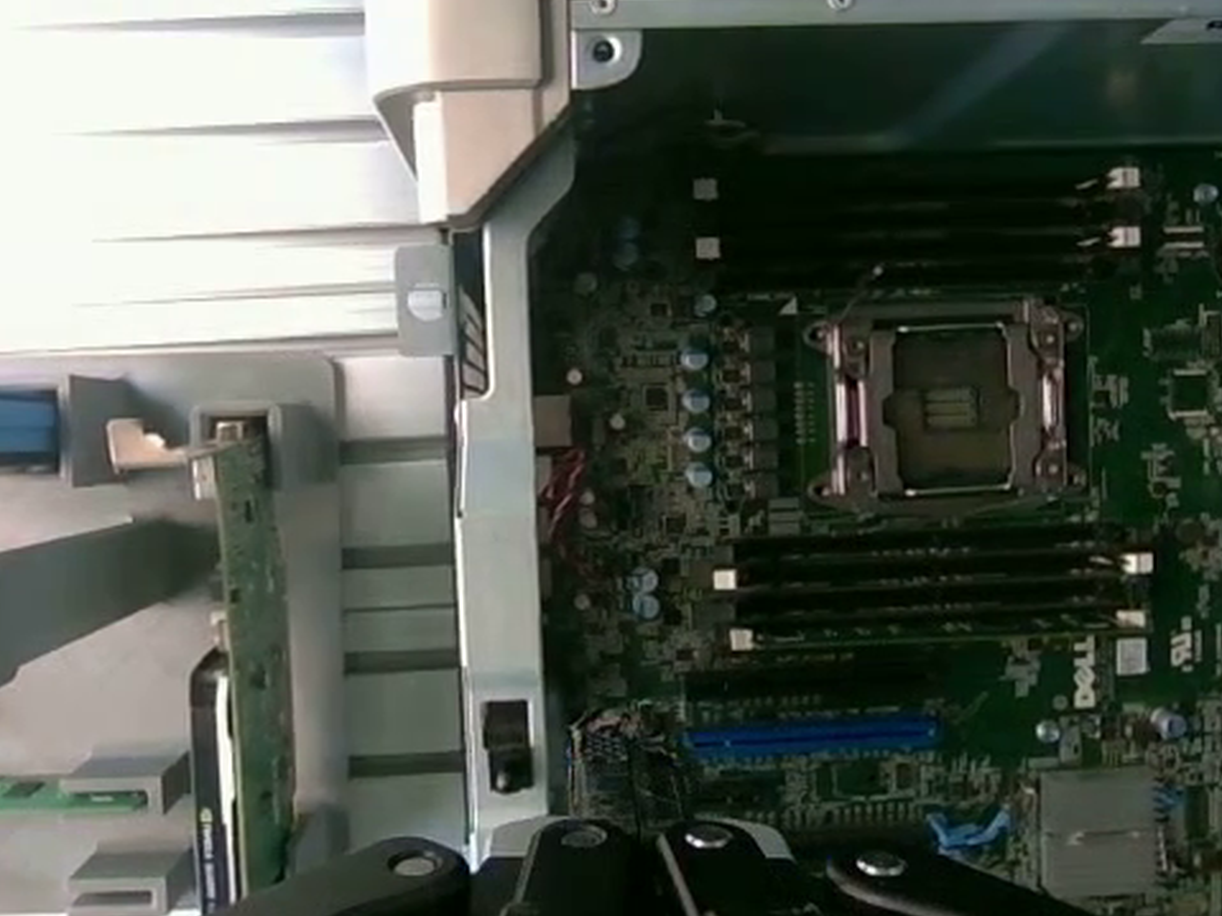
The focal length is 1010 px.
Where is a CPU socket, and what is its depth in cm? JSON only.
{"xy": [947, 389], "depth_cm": 35.9}
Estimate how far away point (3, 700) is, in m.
0.369
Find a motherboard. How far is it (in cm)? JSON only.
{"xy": [929, 447], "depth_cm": 35.9}
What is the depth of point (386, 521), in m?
0.377
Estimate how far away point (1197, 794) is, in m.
0.371
